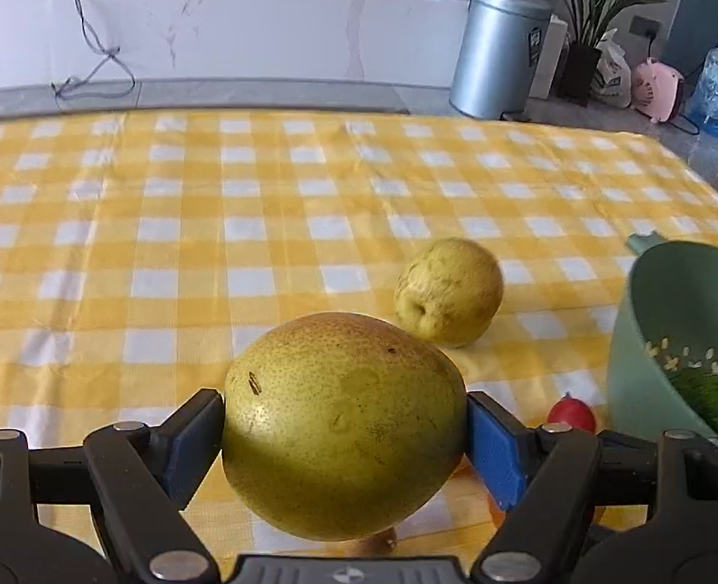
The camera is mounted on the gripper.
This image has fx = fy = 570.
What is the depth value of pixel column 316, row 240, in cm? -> About 40.0 centimetres
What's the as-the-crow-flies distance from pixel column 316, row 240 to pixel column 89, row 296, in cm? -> About 16.3 centimetres
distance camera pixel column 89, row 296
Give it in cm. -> About 32.2 centimetres
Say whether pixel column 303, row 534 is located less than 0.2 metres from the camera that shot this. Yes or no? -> Yes
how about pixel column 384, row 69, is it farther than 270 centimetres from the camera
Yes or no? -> No
